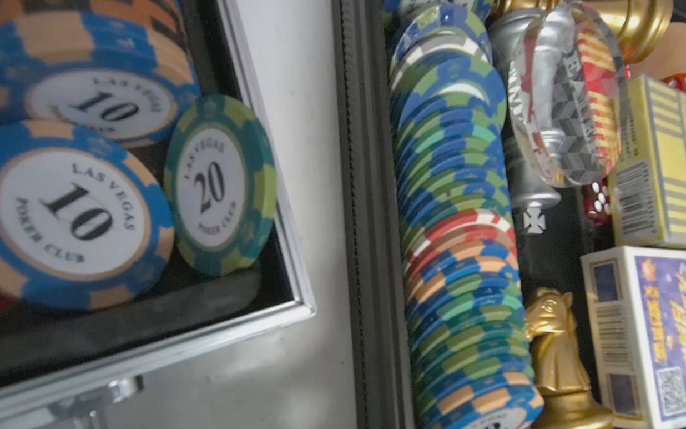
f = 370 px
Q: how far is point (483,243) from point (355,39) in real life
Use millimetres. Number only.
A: 70
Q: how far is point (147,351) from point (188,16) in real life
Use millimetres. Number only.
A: 82
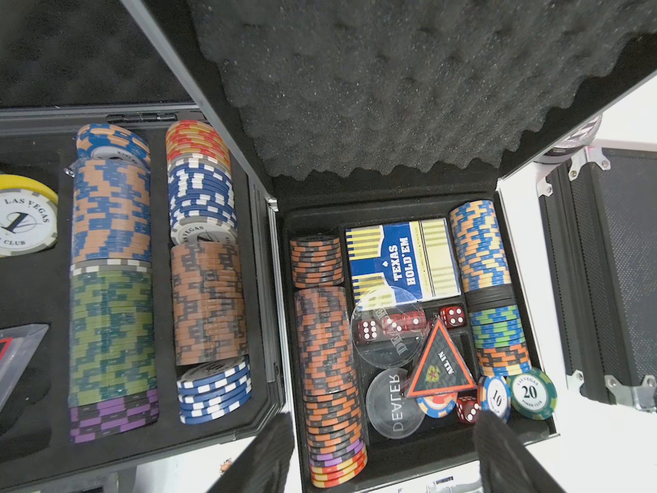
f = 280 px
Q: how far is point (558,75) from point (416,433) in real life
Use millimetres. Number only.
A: 238
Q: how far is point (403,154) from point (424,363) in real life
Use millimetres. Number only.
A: 147
